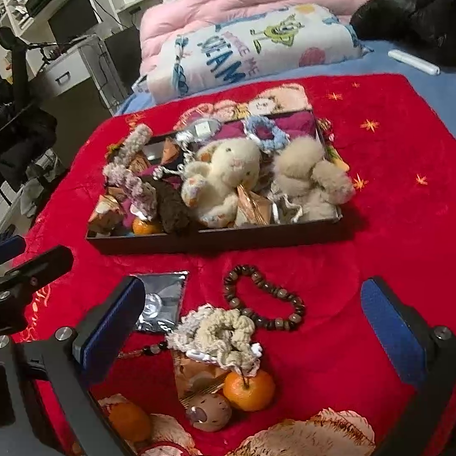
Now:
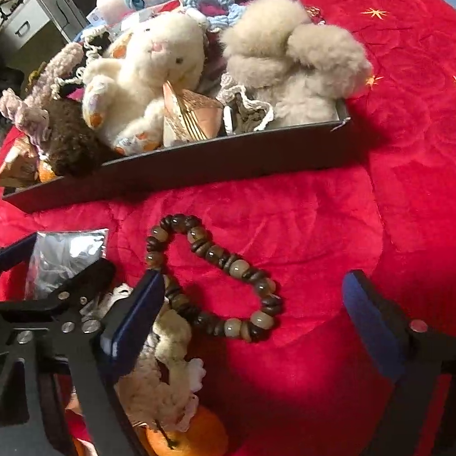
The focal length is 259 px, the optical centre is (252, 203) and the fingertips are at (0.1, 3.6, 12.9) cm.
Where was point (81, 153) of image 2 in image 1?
[188, 223]
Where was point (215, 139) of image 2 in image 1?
[271, 224]
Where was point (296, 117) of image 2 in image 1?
[314, 214]
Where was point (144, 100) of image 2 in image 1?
[223, 193]
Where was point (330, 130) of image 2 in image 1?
[332, 222]
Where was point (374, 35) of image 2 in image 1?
[366, 146]
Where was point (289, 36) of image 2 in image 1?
[313, 168]
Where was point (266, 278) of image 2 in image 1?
[297, 297]
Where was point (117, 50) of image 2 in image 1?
[203, 155]
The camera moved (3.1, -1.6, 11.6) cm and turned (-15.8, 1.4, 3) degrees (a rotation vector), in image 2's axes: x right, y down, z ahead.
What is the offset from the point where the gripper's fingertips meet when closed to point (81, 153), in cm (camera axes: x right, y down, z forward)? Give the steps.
Same point in image 1: (188, 223)
Lens distortion: too large to triangulate
Estimated depth ≈ 12.6 cm
Right of the camera ≈ -10.1 cm
Down from the camera ≈ -2.9 cm
Offset = (right, down, depth) - fingertips = (-10.1, -2.9, 12.6) - (0.1, 3.6, 12.9) = (-10.2, -6.5, -0.3) cm
If I closed now, would that point be between the fingertips? no
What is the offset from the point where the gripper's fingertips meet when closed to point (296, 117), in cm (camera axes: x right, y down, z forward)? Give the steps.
Same point in image 1: (314, 214)
Lens distortion: too large to triangulate
Estimated depth ≈ 13.3 cm
Right of the camera ≈ 2.4 cm
Down from the camera ≈ -4.6 cm
Offset = (right, down, depth) - fingertips = (2.4, -4.6, 13.3) - (0.1, 3.6, 12.9) = (2.3, -8.2, 0.4) cm
If I closed now, would that point be between the fingertips? no
